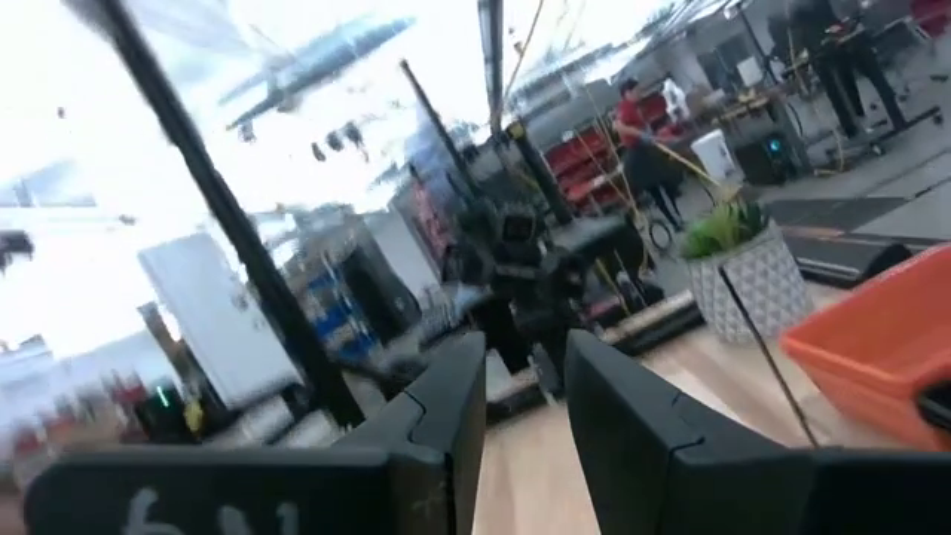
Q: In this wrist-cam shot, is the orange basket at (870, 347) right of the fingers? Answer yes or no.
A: Yes.
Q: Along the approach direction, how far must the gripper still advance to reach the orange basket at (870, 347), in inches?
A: 9.2
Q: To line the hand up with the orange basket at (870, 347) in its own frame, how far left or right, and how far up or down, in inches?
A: 11.8 to the right, 5.2 down
